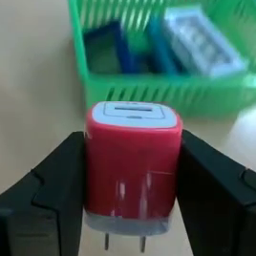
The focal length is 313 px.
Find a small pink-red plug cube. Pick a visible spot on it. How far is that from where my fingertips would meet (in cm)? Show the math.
Where the fingertips would meet: pixel (136, 147), depth ≈ 10.9 cm
Small pink-red plug cube: pixel (134, 168), depth ≈ 9.1 cm
Ahead = object depth - fingertip depth = 9.1 - 10.9 = -1.8 cm
Right of the fingertips ≈ -0.2 cm
Down from the fingertips ≈ 0.3 cm
Straight-line distance = √(ahead² + right² + down²) = √((-1.8)² + (-0.2)² + 0.3²) = 1.8 cm
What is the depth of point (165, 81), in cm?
17.6
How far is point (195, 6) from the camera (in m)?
0.267
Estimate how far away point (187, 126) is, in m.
0.229
